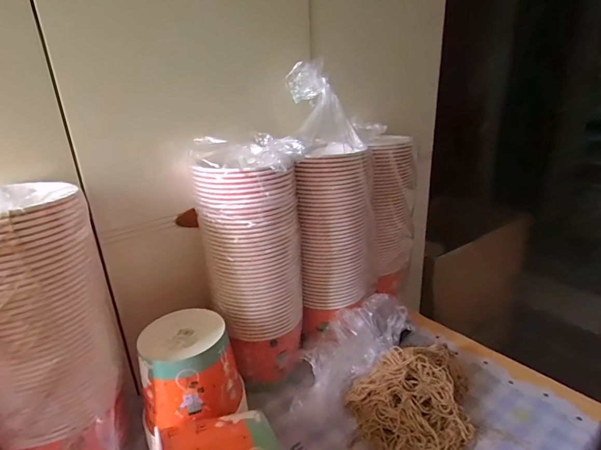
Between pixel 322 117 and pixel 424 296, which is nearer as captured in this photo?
pixel 322 117

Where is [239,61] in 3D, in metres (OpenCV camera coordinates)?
(-0.134, -0.357, 0.800)

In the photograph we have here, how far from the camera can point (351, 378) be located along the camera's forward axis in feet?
2.229

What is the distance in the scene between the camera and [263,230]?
575mm

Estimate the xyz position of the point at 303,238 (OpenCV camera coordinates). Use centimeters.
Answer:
(0.5, 2.6, 68.7)

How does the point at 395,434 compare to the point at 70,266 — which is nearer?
the point at 70,266

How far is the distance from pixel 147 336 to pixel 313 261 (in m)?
0.314

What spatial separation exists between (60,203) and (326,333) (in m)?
0.523

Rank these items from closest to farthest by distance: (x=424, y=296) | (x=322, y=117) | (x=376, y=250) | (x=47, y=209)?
1. (x=47, y=209)
2. (x=322, y=117)
3. (x=376, y=250)
4. (x=424, y=296)

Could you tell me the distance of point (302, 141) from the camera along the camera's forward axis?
21.54 inches

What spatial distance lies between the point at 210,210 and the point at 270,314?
20.5cm

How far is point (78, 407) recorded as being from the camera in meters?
0.470

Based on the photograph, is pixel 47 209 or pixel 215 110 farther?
pixel 215 110

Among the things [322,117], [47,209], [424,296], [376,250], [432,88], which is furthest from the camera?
[424,296]

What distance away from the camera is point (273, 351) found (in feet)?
2.238

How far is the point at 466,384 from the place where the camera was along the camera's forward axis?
67.7cm

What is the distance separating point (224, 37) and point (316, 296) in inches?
23.28

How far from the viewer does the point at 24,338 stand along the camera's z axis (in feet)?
1.370

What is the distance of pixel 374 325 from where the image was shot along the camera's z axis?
0.692 metres

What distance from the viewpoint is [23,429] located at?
0.450m

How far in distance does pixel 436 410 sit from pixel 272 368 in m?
0.292

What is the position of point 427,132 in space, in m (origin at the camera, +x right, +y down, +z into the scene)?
(0.413, -0.300, 1.190)

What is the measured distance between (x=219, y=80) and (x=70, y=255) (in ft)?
1.758
